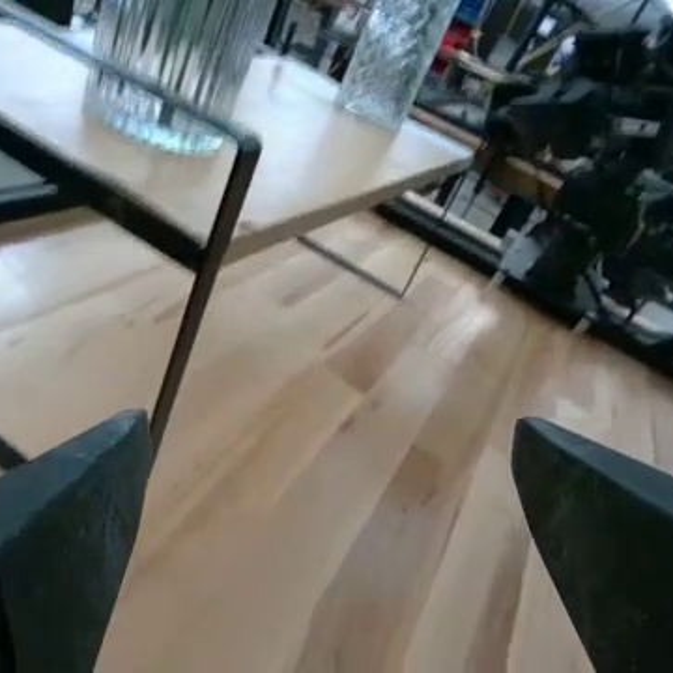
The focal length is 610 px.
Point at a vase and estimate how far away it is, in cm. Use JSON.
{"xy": [384, 94], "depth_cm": 45.0}
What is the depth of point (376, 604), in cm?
29.2
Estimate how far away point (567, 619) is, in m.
0.33
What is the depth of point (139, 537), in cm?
27.6
